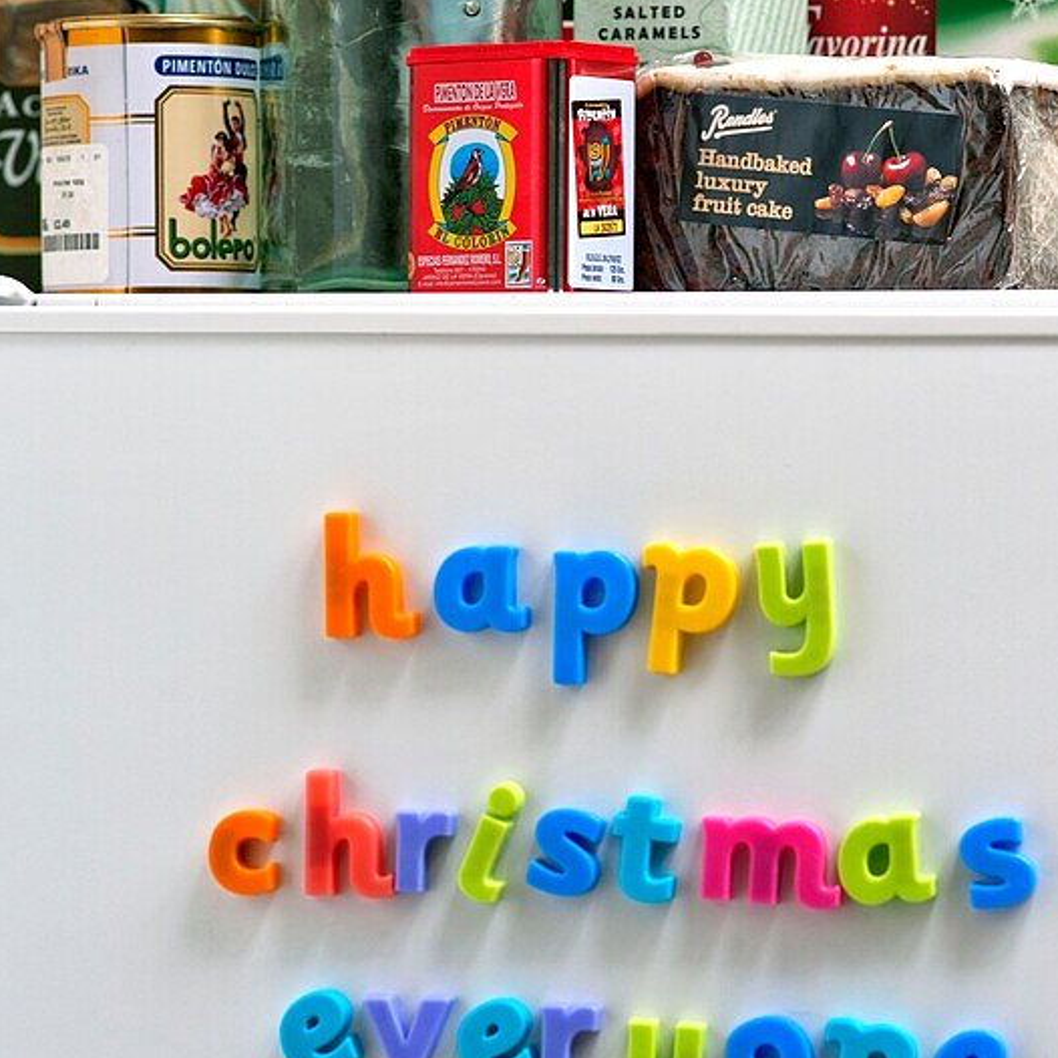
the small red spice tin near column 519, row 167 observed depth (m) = 1.34
